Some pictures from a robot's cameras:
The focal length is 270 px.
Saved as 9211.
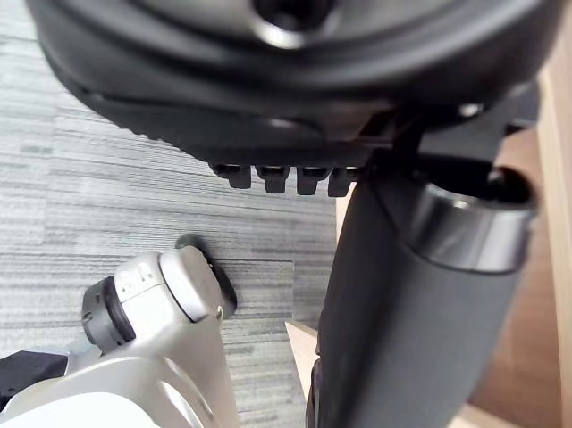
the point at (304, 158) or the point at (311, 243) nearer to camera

point at (304, 158)

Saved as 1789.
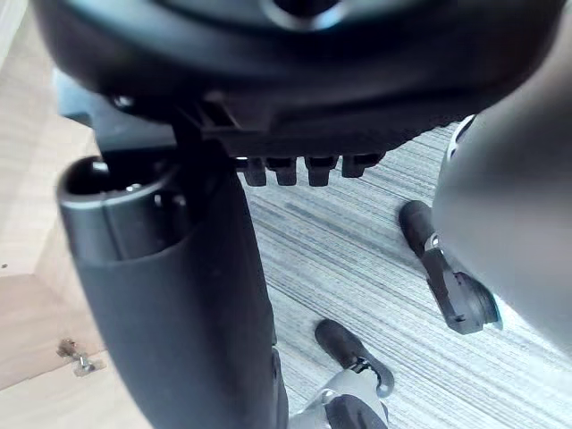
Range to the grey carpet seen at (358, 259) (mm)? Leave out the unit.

601

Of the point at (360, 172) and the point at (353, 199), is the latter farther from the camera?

yep

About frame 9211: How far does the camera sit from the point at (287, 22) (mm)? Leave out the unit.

36

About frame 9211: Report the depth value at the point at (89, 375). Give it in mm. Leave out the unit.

121

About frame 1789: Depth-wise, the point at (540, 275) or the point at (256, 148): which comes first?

point at (256, 148)

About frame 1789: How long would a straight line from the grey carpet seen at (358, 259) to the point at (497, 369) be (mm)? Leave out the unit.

328

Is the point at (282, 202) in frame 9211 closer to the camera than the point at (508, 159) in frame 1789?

nope

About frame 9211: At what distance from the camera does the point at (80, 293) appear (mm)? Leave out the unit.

492

